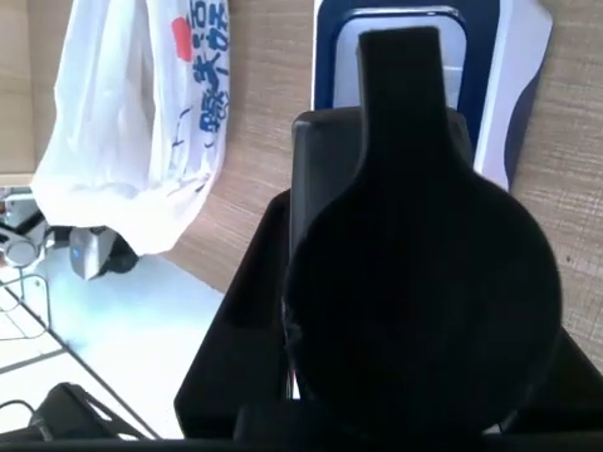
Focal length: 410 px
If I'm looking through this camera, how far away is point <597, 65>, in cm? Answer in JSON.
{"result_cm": 18.0}
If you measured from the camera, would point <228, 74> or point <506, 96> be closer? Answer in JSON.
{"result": "point <506, 96>"}
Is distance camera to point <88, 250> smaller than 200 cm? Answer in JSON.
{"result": true}
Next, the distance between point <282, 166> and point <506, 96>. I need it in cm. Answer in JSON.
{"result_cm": 17.8}
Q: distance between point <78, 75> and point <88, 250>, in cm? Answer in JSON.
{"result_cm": 150.0}
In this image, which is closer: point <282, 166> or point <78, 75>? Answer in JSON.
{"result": "point <282, 166>"}
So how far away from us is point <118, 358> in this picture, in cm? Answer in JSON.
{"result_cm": 216.7}
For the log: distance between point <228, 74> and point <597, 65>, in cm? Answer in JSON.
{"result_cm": 24.7}
